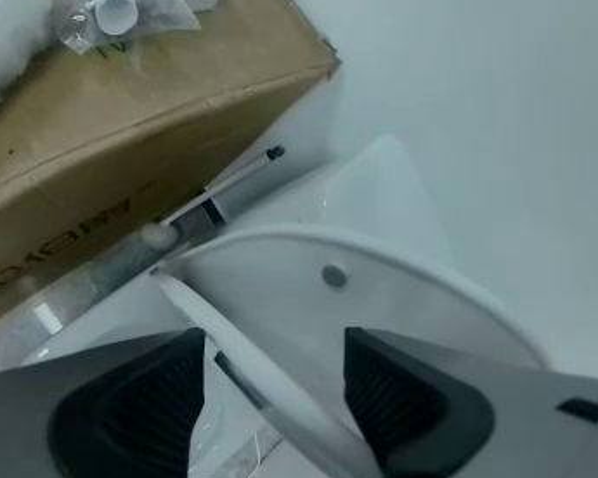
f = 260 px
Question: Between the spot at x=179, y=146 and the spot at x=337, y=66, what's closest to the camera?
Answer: spot at x=179, y=146

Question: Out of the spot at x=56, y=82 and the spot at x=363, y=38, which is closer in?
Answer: spot at x=56, y=82

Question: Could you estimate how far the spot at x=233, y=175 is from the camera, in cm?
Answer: 57.4

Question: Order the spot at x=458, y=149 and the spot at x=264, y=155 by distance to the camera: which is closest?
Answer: spot at x=458, y=149

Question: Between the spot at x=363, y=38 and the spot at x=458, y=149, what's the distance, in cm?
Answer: 16.5

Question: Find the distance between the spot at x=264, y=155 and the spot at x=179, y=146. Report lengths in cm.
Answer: 24.3

